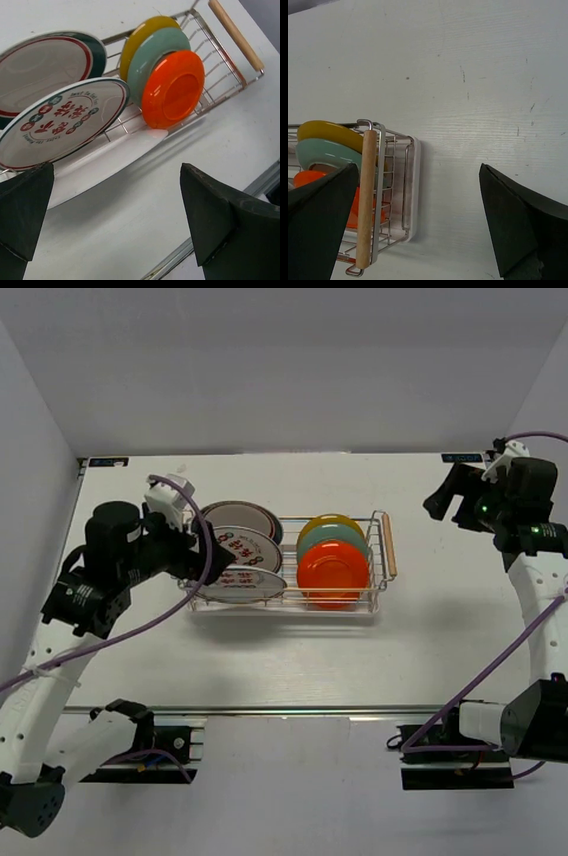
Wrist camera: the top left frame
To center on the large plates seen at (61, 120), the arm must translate left.
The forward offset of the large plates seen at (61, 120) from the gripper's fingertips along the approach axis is 13 centimeters.
